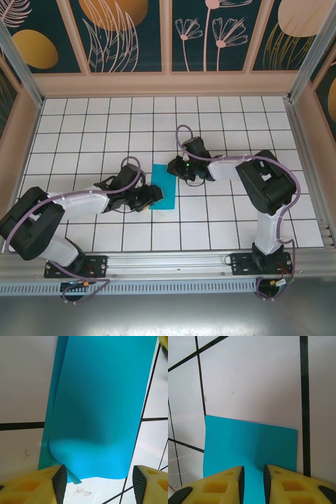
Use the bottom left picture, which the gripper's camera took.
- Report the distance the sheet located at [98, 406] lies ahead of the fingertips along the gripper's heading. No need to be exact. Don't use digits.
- three centimetres
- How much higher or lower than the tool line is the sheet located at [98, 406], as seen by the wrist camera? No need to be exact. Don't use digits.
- up three centimetres
